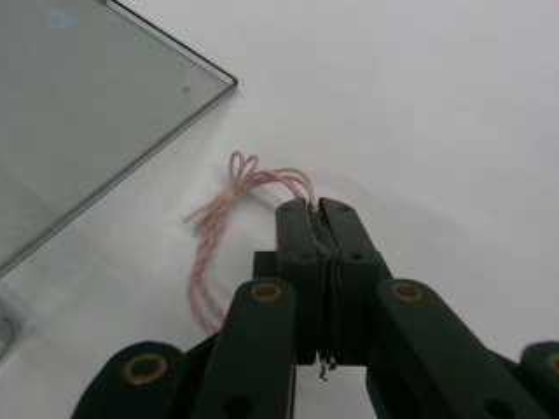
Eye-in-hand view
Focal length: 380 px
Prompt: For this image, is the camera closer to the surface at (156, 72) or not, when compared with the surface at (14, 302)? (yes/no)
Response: no

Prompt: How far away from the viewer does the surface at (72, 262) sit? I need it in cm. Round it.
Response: 15 cm

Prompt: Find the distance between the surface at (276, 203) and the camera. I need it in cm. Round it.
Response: 15 cm

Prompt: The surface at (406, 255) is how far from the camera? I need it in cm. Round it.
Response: 15 cm

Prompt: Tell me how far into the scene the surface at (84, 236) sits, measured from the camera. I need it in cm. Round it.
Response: 15 cm

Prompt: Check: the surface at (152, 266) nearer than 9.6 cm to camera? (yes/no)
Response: no

